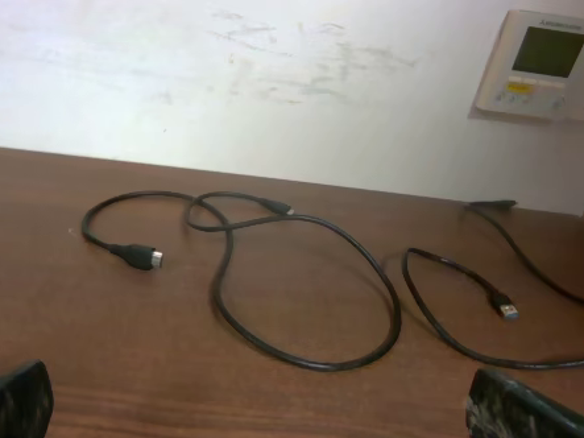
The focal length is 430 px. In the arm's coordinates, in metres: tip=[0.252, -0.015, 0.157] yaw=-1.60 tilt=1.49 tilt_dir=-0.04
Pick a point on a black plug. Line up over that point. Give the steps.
Black plug: at (141, 256)
Where the gripper would land: below the image
Gap right in the image ≈ -0.094 m
Gap up in the image ≈ 0.270 m
Image right, in the arm's axes = (cos(yaw), sin(yaw)) = (cos(-1.60), sin(-1.60)) = (-0.029, -1.000)
Image up, in the arm's axes = (-sin(yaw), cos(yaw)) = (1.000, -0.029)
Move = gap right * image right + gap up * image up = -0.094 * (-0.029, -1.000) + 0.270 * (1.000, -0.029) = (0.273, 0.086) m
Target = tip + move = (0.252, -0.015) + (0.273, 0.086) = (0.525, 0.071) m
Distance to move = sqrt(0.273^2 + 0.086^2) = 0.286 m
Lined up to begin with (within 0.02 m)? 0.286 >= 0.02, so no
